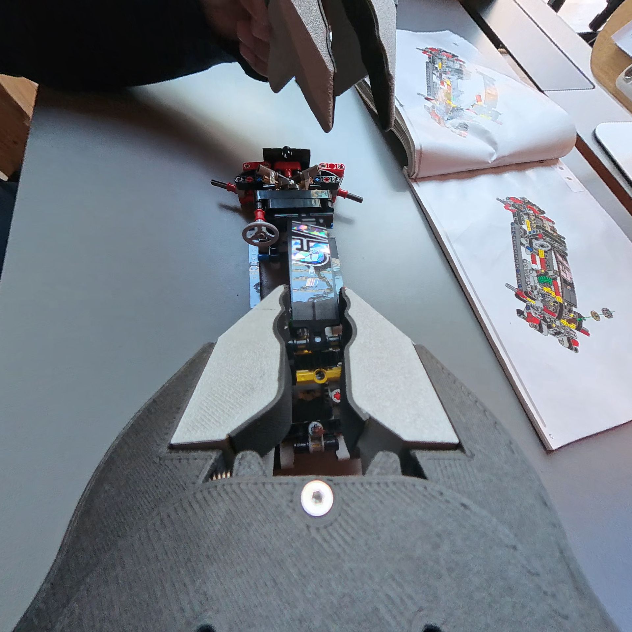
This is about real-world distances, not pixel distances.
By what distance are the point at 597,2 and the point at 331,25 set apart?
350.9cm

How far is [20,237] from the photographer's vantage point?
0.206 metres

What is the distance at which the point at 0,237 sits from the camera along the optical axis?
0.730 feet

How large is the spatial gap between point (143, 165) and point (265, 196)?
150 mm

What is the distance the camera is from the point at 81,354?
0.587 feet

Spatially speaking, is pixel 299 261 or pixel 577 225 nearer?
pixel 299 261

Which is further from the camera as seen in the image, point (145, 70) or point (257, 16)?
point (145, 70)

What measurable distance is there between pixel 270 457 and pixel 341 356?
0.077m

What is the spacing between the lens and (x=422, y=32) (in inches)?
14.89

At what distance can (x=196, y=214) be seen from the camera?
0.231 meters

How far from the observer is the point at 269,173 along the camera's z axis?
0.211 metres

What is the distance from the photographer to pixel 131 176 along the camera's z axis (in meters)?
0.239

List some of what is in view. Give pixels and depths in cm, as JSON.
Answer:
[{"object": "chassis", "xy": [311, 253], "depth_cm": 14.9}]

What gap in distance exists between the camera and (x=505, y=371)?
20.3cm

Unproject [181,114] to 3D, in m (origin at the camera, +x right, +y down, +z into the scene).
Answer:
(-0.139, -0.209, 0.275)

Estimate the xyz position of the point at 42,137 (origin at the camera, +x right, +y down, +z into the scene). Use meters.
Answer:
(-0.252, -0.165, 0.245)

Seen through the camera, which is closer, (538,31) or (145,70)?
(145,70)

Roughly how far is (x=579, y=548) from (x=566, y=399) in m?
0.091
